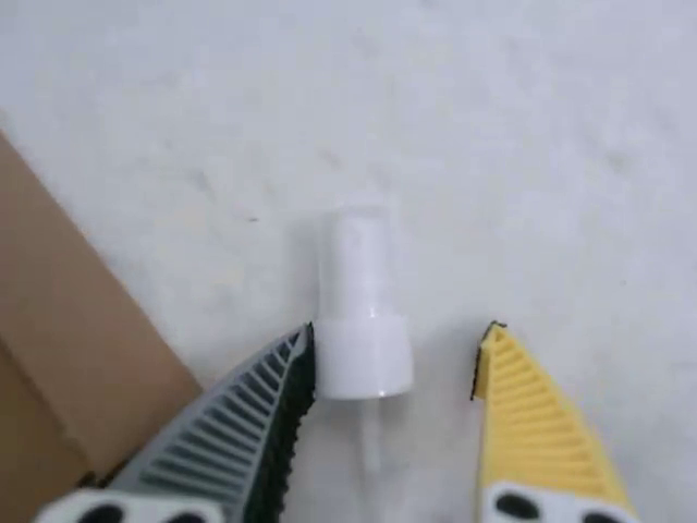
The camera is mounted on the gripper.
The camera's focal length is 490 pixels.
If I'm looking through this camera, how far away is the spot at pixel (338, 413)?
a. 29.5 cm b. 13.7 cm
b

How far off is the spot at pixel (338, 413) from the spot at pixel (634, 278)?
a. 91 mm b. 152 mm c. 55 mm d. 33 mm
a

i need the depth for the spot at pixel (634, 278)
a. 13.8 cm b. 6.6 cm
a

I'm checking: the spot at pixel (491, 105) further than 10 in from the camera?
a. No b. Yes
a

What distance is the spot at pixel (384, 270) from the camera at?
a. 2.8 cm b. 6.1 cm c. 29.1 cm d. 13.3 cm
d

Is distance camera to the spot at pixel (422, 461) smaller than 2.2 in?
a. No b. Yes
a

